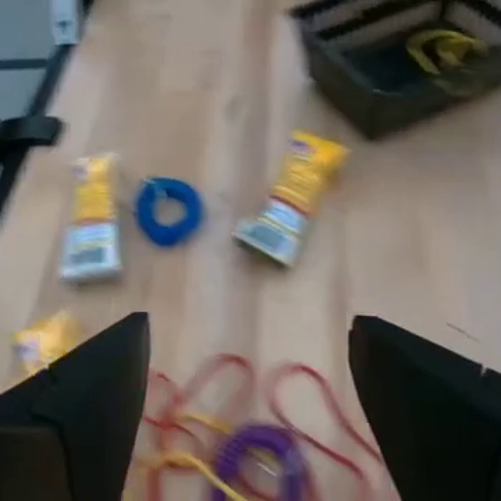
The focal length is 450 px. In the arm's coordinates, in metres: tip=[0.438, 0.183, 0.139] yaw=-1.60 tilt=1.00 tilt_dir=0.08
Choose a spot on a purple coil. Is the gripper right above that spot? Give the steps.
Purple coil: pixel (262, 437)
Spot straight below the gripper: (271, 447)
Error right in the picture ~ -0.004 m
Error up in the picture ~ 0.004 m
Picture right, in the arm's axes = (cos(yaw), sin(yaw)) = (cos(-1.60), sin(-1.60)) = (-0.029, -1.000)
Picture up, in the arm's axes = (-sin(yaw), cos(yaw)) = (1.000, -0.029)
Move = error right * picture right + error up * picture up = -0.004 * (-0.029, -1.000) + 0.004 * (1.000, -0.029) = (0.004, 0.004) m
Target = tip + move = (0.438, 0.183) + (0.004, 0.004) = (0.442, 0.187) m
Distance to move = sqrt(0.004**2 + 0.004**2) = 0.006 m
Lined up (within 0.02 m)? 0.006 < 0.02, so yes
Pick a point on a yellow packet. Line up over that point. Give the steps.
Yellow packet: pixel (272, 234)
Spot straight below the gripper: (271, 447)
Error right in the picture ~ 0.009 m
Error up in the picture ~ 0.105 m
Picture right, in the arm's axes = (cos(yaw), sin(yaw)) = (cos(-1.60), sin(-1.60)) = (-0.029, -1.000)
Picture up, in the arm's axes = (-sin(yaw), cos(yaw)) = (1.000, -0.029)
Move = error right * picture right + error up * picture up = 0.009 * (-0.029, -1.000) + 0.105 * (1.000, -0.029) = (0.105, -0.012) m
Target = tip + move = (0.438, 0.183) + (0.105, -0.012) = (0.543, 0.171) m
Distance to move = sqrt(0.105**2 + (-0.012)**2) = 0.106 m
Lined up already (within 0.02 m)? 0.106 >= 0.02, so no
